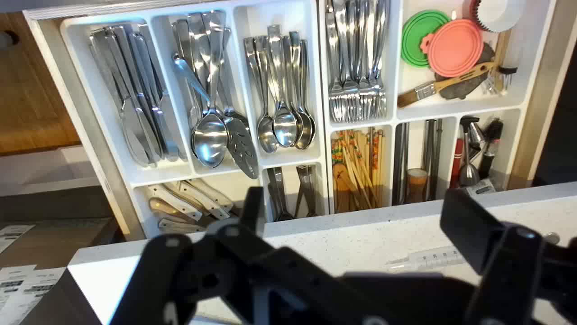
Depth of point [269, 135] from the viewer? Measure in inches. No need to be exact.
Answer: It's 23 inches away.
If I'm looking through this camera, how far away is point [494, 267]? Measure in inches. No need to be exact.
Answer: It's roughly 4 inches from the lens.
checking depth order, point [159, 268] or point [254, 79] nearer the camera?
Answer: It looks like point [159, 268] is nearer.
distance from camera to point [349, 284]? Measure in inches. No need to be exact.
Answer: Roughly 4 inches.
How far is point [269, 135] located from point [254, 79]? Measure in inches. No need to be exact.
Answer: The distance is about 4 inches.
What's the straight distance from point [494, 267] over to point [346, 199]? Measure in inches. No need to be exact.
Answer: 24 inches
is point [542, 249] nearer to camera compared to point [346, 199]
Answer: yes
